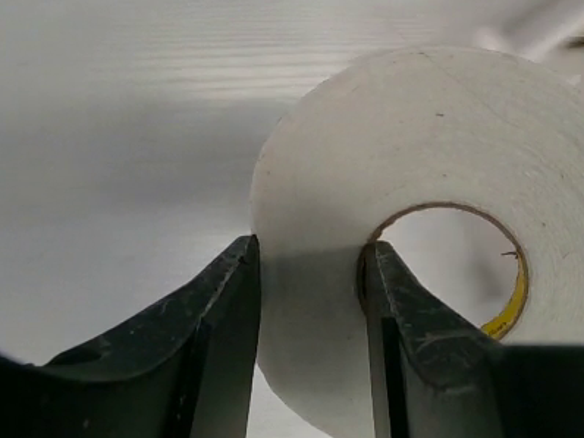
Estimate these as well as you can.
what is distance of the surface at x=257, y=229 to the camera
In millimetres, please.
The depth is 143 millimetres.

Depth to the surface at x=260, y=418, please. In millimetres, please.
Around 280 millimetres.

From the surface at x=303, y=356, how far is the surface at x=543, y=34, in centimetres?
Around 14.6 centimetres.

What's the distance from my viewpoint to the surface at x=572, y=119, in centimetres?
That's 12.4 centimetres.

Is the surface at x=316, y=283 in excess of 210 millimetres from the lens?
No

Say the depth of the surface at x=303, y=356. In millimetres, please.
152 millimetres or so.

